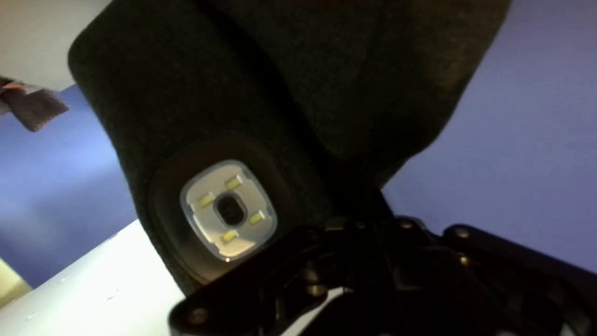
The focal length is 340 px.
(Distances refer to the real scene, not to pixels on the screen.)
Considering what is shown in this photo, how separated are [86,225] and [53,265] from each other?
62.1cm

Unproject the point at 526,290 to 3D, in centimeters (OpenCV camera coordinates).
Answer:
(6.7, 3.6, 10.1)

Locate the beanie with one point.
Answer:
(316, 84)

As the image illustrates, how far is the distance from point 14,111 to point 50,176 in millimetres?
918

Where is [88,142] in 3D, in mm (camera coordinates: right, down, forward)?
(-2563, -328, 4130)

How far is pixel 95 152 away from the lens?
4187 millimetres

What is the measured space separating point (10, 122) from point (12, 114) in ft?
0.31

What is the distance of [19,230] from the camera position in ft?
13.32

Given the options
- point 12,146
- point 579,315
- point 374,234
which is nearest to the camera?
point 579,315

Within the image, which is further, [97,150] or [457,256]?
[97,150]

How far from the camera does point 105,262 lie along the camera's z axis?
3.81 m

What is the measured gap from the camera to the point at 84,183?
13.837 ft

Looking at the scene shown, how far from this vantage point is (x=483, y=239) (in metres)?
0.12

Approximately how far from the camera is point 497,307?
7.6cm

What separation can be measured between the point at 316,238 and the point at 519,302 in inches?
2.52

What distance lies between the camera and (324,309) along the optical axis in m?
0.09

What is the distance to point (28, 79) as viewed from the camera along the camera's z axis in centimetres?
29.1

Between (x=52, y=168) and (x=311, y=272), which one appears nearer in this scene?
(x=311, y=272)
